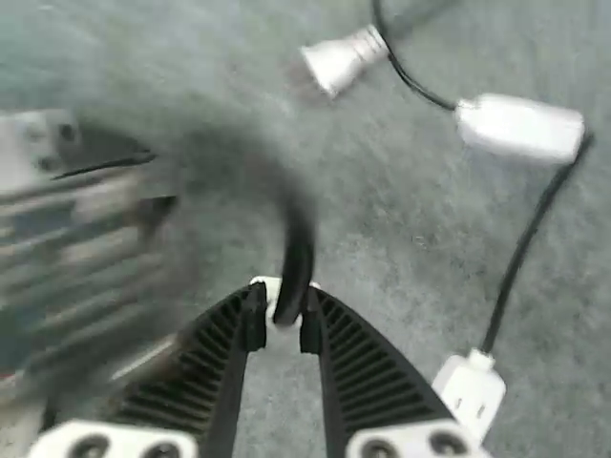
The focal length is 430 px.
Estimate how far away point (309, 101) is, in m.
0.235
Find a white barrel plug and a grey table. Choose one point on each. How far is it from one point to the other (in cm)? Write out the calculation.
White barrel plug: at (343, 57), depth ≈ 22.9 cm
Grey table: at (382, 239), depth ≈ 23.6 cm
Difference across the image ≈ 9.9 cm
Depth difference = 23.6 − 22.9 = 0.7 cm
Distance = √(difference across the image² + depth difference²) = √(9.9² + 0.7²) = 9.9 cm
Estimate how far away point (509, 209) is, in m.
0.234
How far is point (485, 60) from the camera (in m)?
0.230
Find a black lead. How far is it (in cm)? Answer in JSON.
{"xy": [521, 258], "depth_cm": 23.5}
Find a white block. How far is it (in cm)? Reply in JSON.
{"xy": [521, 126], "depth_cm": 20.4}
